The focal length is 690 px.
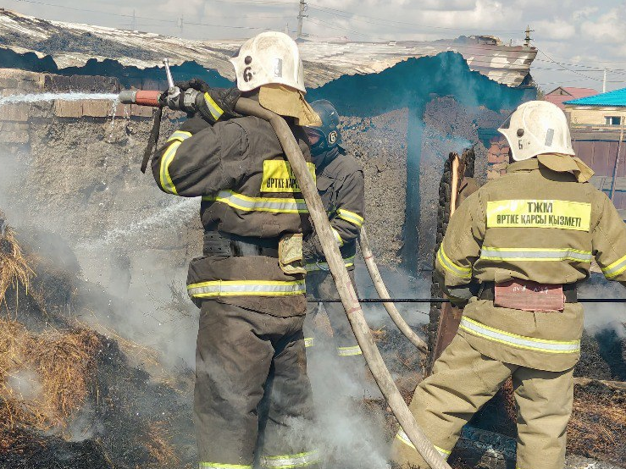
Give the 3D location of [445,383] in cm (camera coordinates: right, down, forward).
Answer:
(70, 79, 368)

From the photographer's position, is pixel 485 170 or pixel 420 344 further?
pixel 485 170

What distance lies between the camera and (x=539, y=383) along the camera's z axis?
353 centimetres

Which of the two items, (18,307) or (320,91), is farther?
(320,91)

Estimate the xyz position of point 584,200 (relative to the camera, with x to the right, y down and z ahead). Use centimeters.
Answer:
(134, -17, 350)

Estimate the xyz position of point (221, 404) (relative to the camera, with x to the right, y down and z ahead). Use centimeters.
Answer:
(-41, 76, 310)

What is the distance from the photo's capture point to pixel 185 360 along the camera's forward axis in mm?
5609

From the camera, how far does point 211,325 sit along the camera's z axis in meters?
3.18

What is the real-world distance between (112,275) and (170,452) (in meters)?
3.20

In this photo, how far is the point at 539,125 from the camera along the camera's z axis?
3.63 meters

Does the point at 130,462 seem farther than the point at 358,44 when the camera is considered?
No

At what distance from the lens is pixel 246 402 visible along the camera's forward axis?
123 inches

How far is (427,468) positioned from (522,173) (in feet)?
5.43

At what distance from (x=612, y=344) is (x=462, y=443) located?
355 cm

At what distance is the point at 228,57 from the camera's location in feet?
29.3

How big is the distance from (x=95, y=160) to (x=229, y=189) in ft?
13.9

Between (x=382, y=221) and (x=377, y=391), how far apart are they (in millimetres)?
4296

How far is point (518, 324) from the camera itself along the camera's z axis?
349cm

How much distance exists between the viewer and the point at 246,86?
3.23 m

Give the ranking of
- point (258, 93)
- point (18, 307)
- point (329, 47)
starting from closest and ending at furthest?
point (258, 93) < point (18, 307) < point (329, 47)

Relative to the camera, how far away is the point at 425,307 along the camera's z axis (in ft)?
28.0

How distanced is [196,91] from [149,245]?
13.6 feet

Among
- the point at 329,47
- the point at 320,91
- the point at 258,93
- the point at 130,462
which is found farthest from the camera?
the point at 329,47
